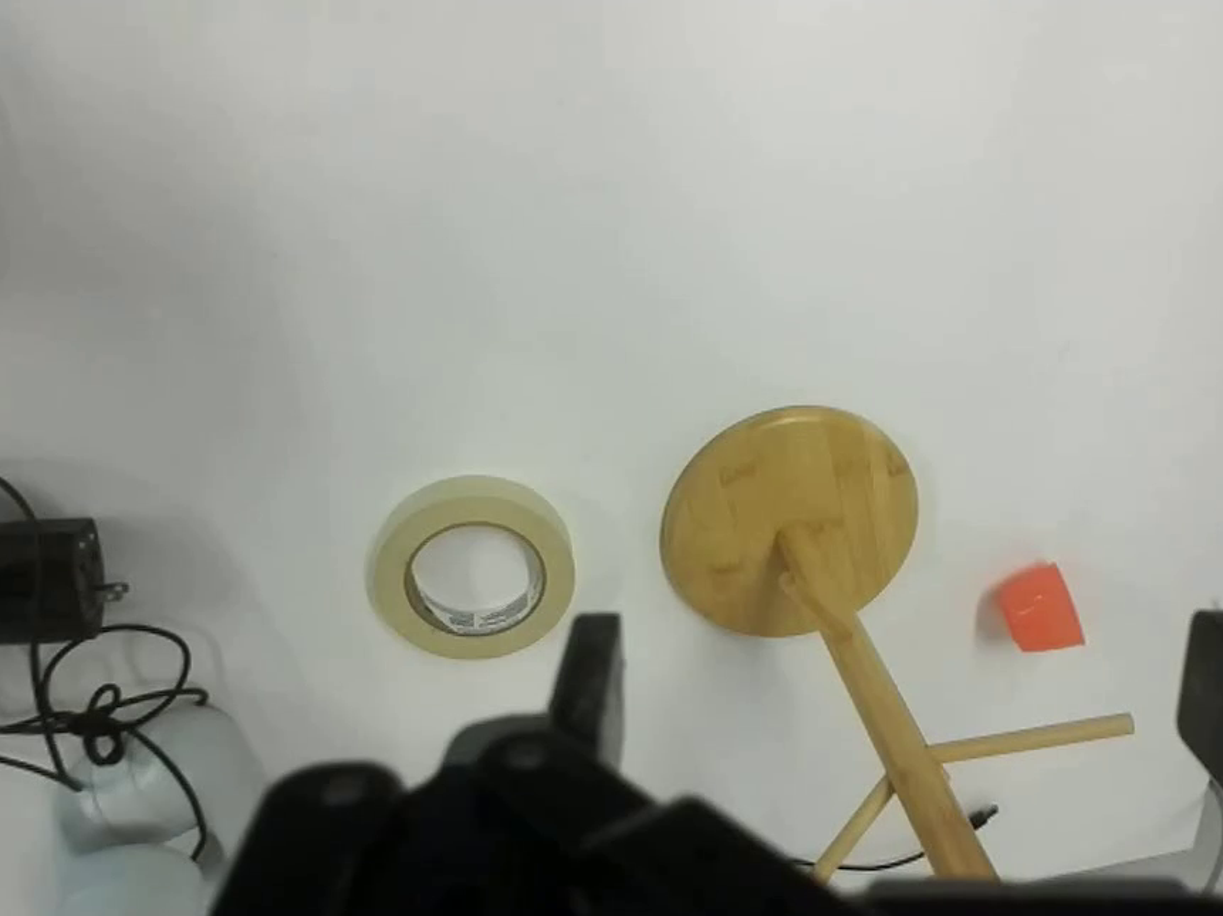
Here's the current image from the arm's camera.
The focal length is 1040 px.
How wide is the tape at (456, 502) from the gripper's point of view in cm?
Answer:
Approximately 11.9 centimetres.
